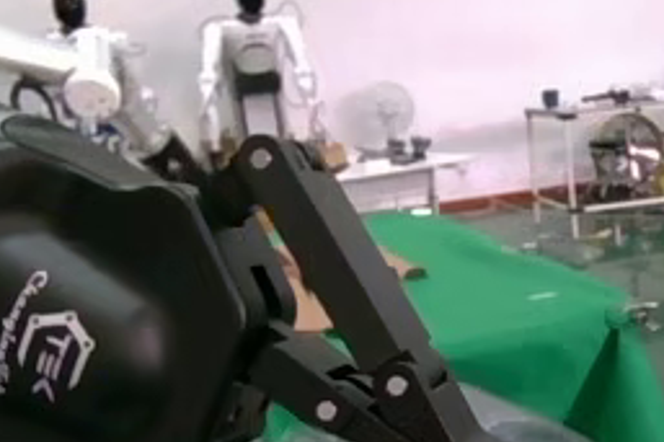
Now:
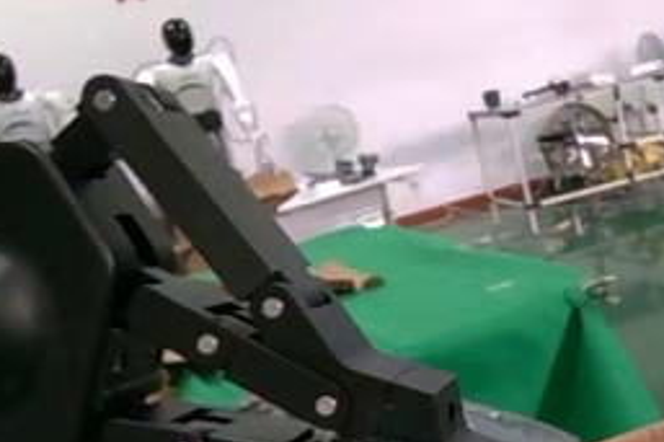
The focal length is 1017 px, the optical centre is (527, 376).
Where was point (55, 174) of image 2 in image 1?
[201, 222]
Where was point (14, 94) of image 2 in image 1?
[81, 28]
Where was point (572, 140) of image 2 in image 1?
[624, 150]
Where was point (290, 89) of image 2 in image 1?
[352, 61]
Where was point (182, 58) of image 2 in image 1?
[251, 16]
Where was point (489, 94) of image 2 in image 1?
[548, 93]
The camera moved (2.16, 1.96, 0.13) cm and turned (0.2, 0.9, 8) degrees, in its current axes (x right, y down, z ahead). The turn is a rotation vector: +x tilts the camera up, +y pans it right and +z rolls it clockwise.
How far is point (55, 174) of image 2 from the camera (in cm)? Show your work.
Same point in image 1: (201, 222)
Lens distortion: small
Corrected for the turn = (201, 222) rotated by (-0.2, -0.9, -8) degrees = (165, 273)
Parallax in x = 165 − 55 = 110 px
Pixels from centre = 165 − 527 = -362 px
Depth = (focal length × move right − pixels from centre × move ahead) ÷ parallax = (1017 × 2.16 − (-362) × 0.13) ÷ 110 = (2196.72 − (-47.06)) ÷ 110 = 2243.78 ÷ 110 = 20.4 cm
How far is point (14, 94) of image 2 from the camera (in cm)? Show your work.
Same point in image 1: (81, 28)
Lens distortion: small
Corrected for the turn = (81, 28) rotated by (-0.2, -0.9, -8) degrees = (18, 96)
Parallax in x = 18 − 14 = 4 px, too small to triangulate
Estimated depth ≈ 481.8 cm
